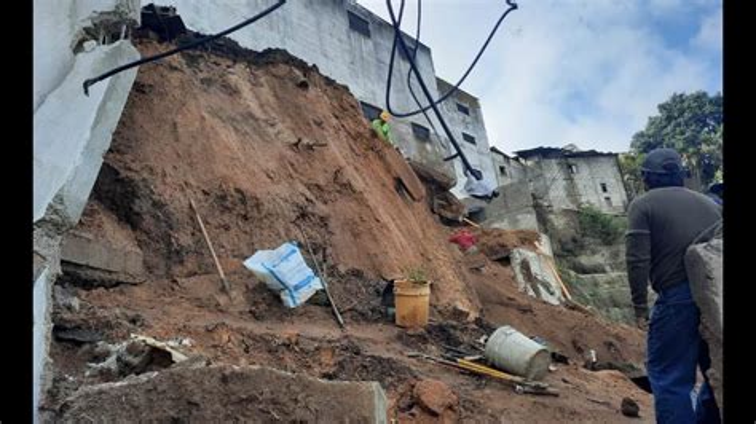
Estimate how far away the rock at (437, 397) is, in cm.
462.9
